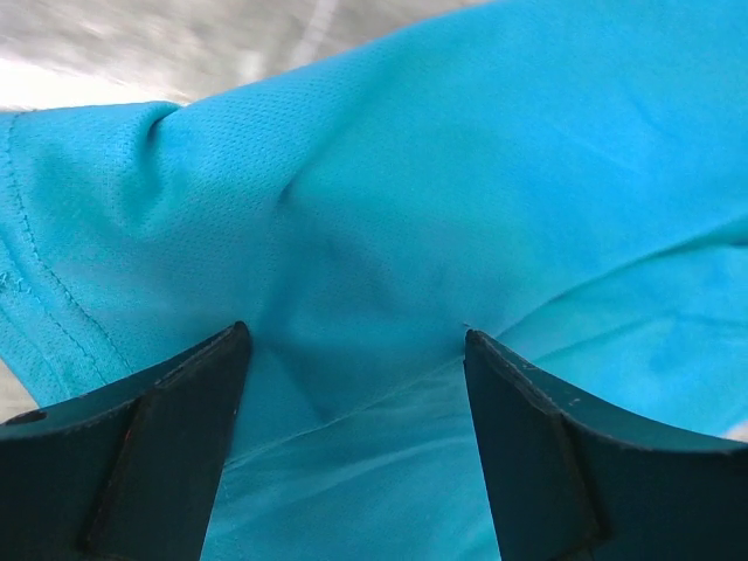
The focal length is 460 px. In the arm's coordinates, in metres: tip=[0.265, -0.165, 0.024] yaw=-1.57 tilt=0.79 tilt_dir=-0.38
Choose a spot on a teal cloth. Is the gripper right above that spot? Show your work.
Teal cloth: pixel (518, 170)
Going straight down, the gripper lands at: (349, 334)
Offset right in the image ≈ 0.066 m
Offset up in the image ≈ 0.057 m
Image right, in the arm's axes = (cos(yaw), sin(yaw)) = (cos(-1.57), sin(-1.57)) = (0.001, -1.000)
Image up, in the arm's axes = (-sin(yaw), cos(yaw)) = (1.000, 0.001)
Move = offset right * image right + offset up * image up = 0.066 * (0.001, -1.000) + 0.057 * (1.000, 0.001) = (0.057, -0.066) m
Goal = tip + move = (0.265, -0.165) + (0.057, -0.066) = (0.322, -0.231) m
Distance to move = sqrt(0.057^2 + (-0.066)^2) = 0.087 m
Lined up (within 0.02 m)? 0.087 >= 0.02, so no
